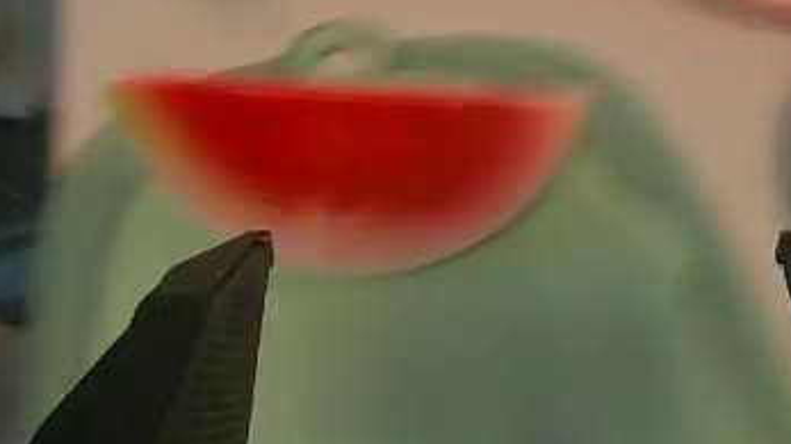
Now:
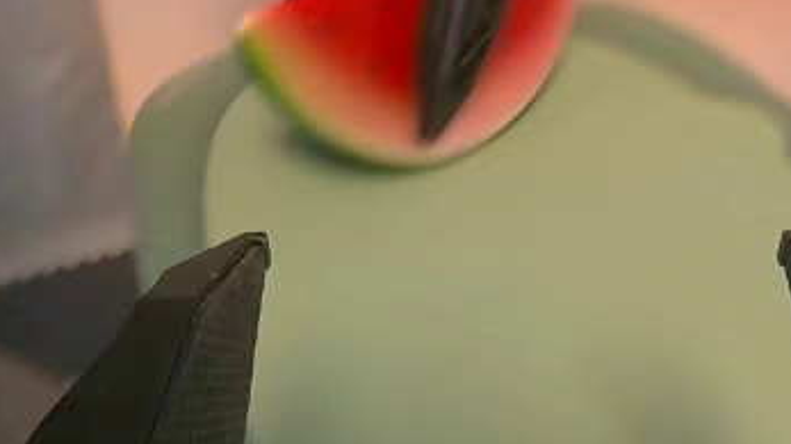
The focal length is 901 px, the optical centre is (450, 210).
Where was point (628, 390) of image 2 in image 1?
out of view
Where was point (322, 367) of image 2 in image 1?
out of view
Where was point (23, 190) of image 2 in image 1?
hidden
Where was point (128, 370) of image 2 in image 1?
on the gripper
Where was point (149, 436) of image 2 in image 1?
on the gripper
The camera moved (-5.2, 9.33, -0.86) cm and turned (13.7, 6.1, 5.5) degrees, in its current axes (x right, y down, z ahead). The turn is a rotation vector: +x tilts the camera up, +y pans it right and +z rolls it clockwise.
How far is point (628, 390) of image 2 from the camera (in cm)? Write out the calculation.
Match in image 1: out of view, so can't triangulate
Depth by eye ≈ 20.0 cm
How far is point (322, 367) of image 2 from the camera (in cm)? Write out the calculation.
Match in image 1: out of view, so can't triangulate
Depth by eye ≈ 19.9 cm
